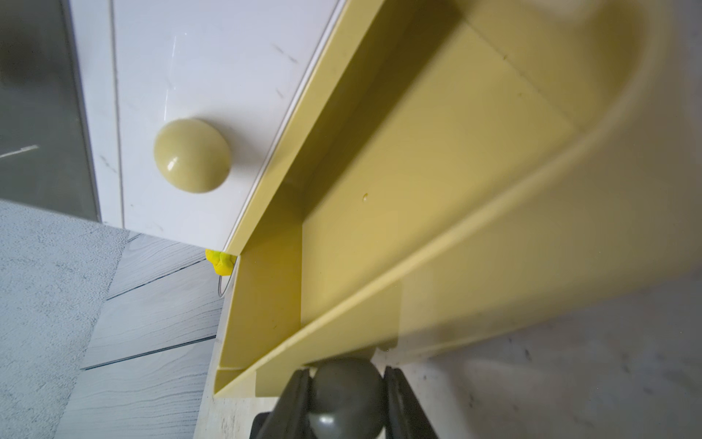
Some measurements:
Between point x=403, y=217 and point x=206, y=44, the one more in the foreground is point x=206, y=44.
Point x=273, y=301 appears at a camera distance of 178 mm.
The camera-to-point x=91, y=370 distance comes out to 491 mm.
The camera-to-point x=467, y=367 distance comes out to 91 mm.
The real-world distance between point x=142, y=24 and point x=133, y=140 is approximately 49 mm.
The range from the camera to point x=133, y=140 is 108 mm.
